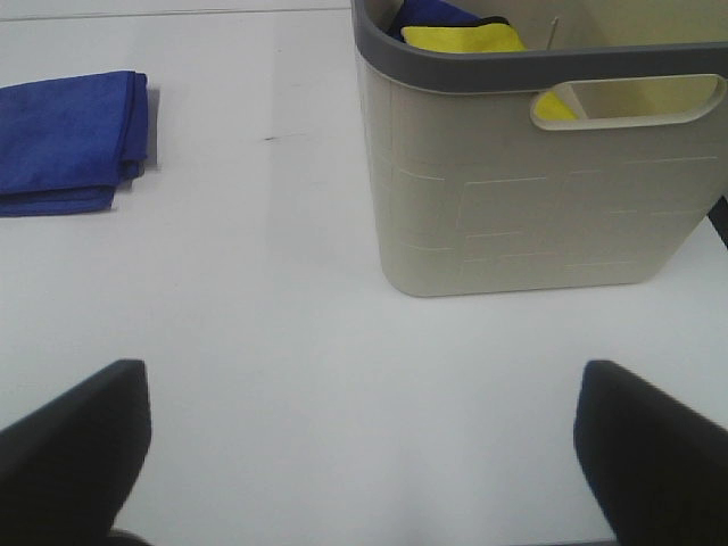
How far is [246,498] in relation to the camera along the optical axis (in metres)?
0.345

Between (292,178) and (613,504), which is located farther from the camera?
(292,178)

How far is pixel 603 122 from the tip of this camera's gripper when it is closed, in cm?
23.9

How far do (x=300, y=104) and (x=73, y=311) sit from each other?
0.963 feet

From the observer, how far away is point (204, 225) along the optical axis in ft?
1.578

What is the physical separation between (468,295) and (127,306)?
257 millimetres

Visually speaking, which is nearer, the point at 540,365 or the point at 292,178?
the point at 540,365

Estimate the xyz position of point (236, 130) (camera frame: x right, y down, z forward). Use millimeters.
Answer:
(-125, -121, 559)

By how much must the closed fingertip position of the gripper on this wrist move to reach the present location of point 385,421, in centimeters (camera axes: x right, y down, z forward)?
(1.4, 7.9, 25.5)

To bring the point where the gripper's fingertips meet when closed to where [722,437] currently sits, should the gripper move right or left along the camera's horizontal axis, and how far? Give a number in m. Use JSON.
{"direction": "right", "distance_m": 0.055}

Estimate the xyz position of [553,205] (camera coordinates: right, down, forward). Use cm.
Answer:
(11.6, -2.9, 35.0)

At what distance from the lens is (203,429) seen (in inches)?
14.60

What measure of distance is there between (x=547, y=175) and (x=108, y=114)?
0.411 meters

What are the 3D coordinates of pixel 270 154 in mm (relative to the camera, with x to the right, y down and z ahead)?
(-89, -94, 538)

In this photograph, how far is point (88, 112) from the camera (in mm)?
540

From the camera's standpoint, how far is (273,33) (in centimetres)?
66.8

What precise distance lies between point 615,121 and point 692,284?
8.40 inches

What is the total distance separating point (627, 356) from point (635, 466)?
1.109ft

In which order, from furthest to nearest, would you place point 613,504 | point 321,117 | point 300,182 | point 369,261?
point 321,117
point 300,182
point 369,261
point 613,504

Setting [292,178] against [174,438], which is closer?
[174,438]

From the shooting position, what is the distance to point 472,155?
0.309 m

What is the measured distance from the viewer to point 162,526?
0.335 m

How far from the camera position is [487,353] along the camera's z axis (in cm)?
40.7

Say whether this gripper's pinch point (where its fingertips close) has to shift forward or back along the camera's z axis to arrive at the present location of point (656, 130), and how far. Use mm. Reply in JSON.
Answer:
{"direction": "forward", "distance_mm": 183}

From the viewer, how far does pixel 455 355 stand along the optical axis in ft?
1.331

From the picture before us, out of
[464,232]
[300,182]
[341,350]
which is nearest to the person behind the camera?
[464,232]

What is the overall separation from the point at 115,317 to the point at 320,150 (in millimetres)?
234
